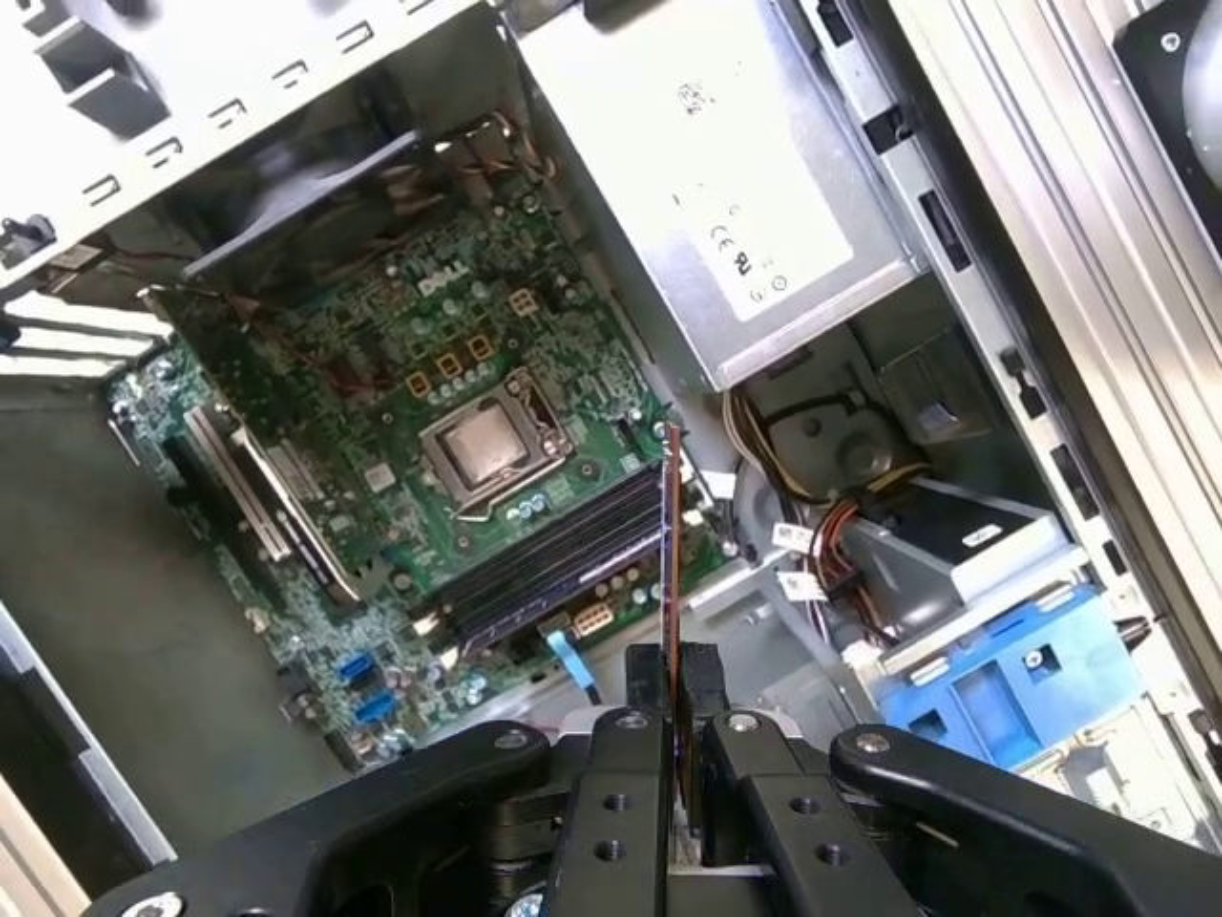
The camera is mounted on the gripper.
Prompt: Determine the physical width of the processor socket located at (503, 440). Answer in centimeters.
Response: 6.8 cm

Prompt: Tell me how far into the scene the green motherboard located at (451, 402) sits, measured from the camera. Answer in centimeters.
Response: 38.7 cm

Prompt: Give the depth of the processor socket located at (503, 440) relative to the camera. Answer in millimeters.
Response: 386 mm

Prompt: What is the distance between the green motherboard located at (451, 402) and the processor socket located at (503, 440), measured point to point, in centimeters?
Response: 3.3 cm

